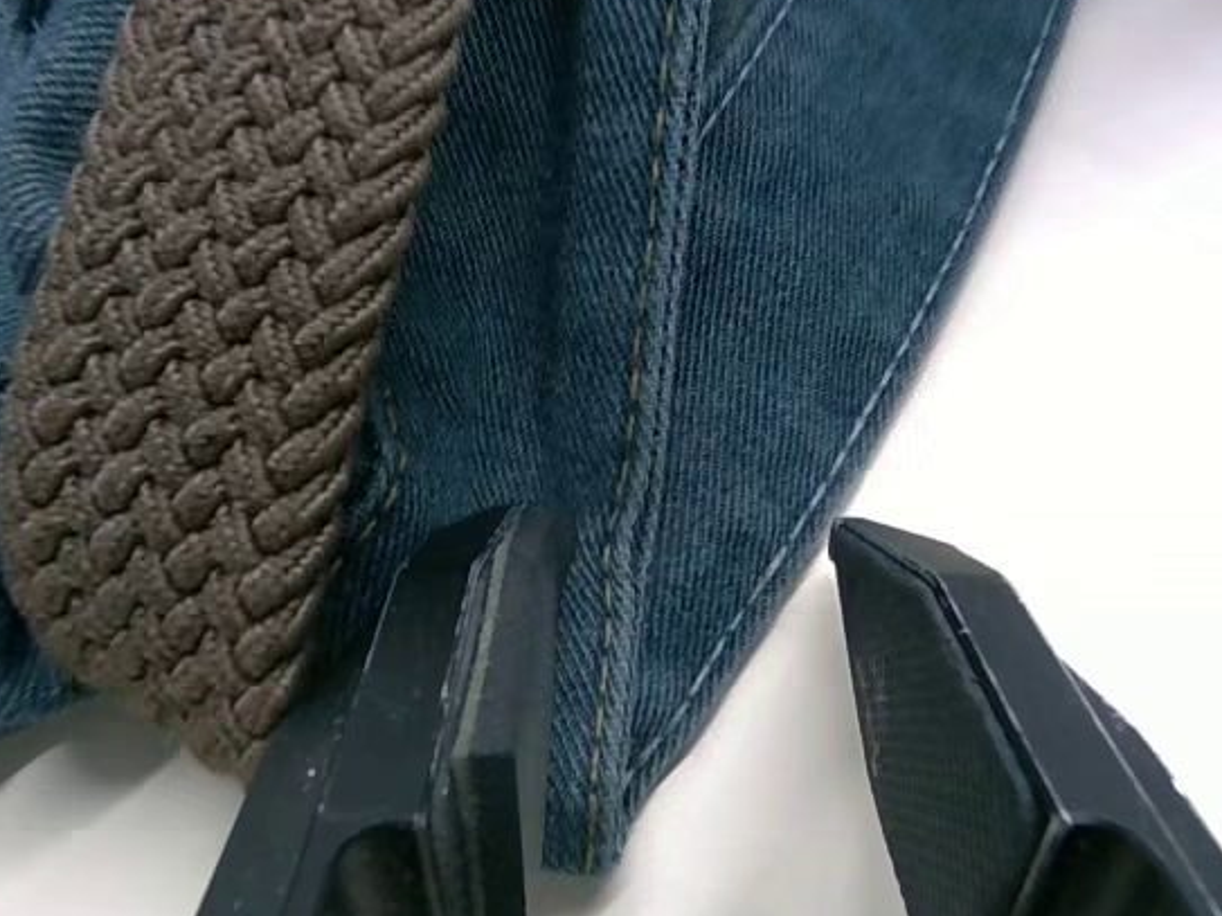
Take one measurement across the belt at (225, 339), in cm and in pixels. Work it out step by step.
Physical size ≈ 2.9 cm
Edge pixels: (36, 292), (370, 375)
Apparent size = sqrt((370 - 36)^2 + (375 - 292)^2) = 344 px
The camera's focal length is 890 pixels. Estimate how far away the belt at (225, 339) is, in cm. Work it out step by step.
Depth = focal length * physical size / apparent size = 890 * 2.9 / 344 = 7.5 cm
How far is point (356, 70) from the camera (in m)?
0.076
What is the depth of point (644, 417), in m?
0.097
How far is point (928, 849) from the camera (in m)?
0.074
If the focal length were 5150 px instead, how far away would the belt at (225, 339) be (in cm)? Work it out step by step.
Depth = focal length * physical size / apparent size = 5150 * 2.9 / 344 = 43.4 cm
